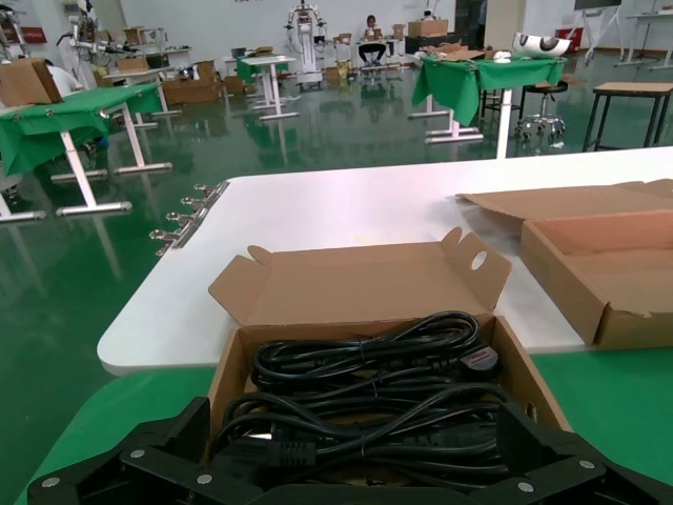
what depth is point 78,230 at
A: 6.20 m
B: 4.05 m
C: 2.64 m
C
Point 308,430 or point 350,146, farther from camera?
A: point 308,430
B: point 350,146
B
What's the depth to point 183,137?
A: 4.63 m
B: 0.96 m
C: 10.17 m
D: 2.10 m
A
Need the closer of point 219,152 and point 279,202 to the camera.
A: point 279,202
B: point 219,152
A
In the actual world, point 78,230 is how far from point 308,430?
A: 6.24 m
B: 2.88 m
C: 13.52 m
B
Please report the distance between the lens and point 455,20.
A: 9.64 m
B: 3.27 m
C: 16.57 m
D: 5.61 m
D
